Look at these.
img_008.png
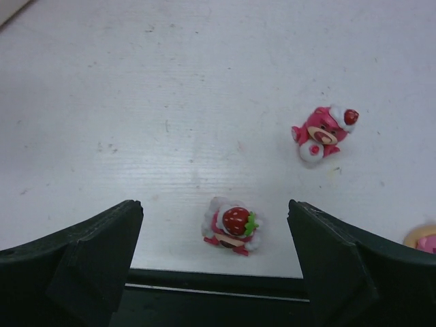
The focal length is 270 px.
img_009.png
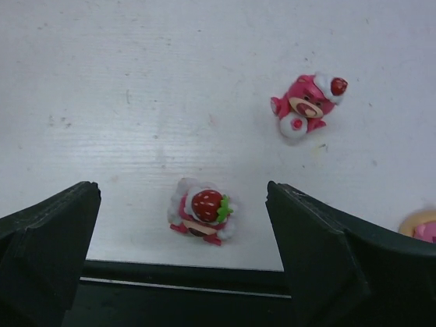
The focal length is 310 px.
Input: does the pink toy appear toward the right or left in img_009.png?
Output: Right.
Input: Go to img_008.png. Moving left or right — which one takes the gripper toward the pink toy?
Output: Right.
